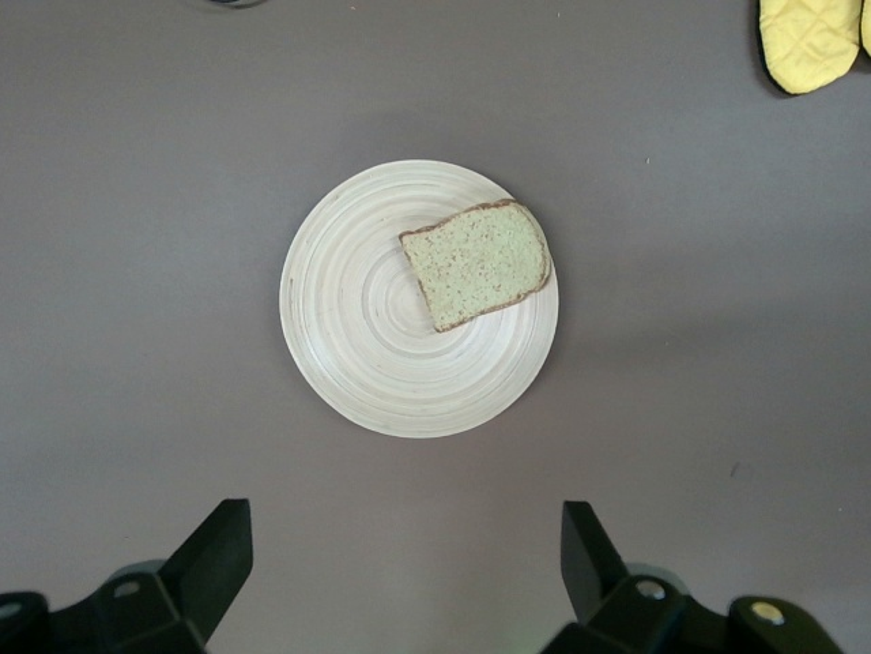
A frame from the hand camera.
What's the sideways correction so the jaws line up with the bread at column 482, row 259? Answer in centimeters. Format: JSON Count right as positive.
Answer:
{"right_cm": 5.4}
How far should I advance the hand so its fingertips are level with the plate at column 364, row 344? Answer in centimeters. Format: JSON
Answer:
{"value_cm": 44.3}
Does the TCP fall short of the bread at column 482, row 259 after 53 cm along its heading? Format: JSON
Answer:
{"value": false}
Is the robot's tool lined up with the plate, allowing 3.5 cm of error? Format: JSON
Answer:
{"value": false}
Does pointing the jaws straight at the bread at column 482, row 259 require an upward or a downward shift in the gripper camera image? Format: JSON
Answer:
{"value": "up"}
